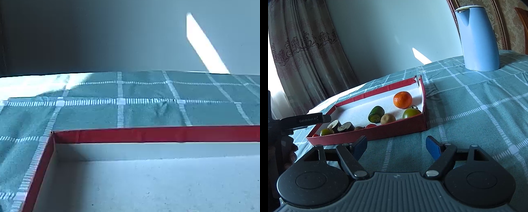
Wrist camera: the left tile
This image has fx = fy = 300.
Give me the depth of the red-walled tray seen at (182, 133). Roughly is fine.
299 mm

Give me the depth of the surface at (62, 197). Roughly is fine.
245 mm

Give me the depth of the surface at (29, 45). Roughly is fine.
1173 mm

Give me the depth of the surface at (142, 37). Roughly is fine.
1077 mm

Give me the depth of the surface at (156, 188). Roughly is fine.
258 mm

